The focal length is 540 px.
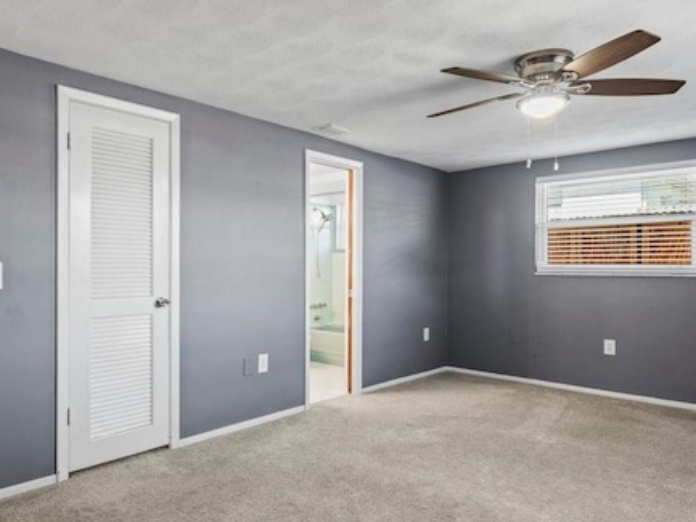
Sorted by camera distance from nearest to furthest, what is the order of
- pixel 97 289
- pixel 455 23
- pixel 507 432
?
pixel 455 23 → pixel 97 289 → pixel 507 432

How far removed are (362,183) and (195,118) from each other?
6.34ft

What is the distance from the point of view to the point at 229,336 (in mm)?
3949

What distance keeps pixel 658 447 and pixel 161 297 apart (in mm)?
3510

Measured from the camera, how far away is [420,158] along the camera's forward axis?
5.66 metres

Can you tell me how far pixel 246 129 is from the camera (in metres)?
4.09

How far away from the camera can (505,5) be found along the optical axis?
237 centimetres

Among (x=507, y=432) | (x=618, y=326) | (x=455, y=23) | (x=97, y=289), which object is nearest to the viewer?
(x=455, y=23)

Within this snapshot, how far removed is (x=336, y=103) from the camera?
377 cm

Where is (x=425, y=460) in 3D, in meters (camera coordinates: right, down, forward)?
(0.48, 1.26, 3.43)

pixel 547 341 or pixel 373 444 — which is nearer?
pixel 373 444

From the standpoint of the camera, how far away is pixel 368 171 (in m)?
5.31

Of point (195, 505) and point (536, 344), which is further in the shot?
point (536, 344)

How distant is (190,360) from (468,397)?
269 cm

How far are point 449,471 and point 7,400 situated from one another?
2.52m

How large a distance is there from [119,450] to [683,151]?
5121 mm

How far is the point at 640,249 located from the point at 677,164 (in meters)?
0.80

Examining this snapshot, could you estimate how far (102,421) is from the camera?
3.19 metres

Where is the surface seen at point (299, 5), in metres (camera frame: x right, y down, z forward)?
(-0.21, -1.10, 2.35)

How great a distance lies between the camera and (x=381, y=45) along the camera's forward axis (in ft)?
9.17

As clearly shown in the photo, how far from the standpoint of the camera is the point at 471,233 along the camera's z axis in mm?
6255

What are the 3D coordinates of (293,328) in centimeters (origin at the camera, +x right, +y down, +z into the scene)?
(-46, 57, 448)
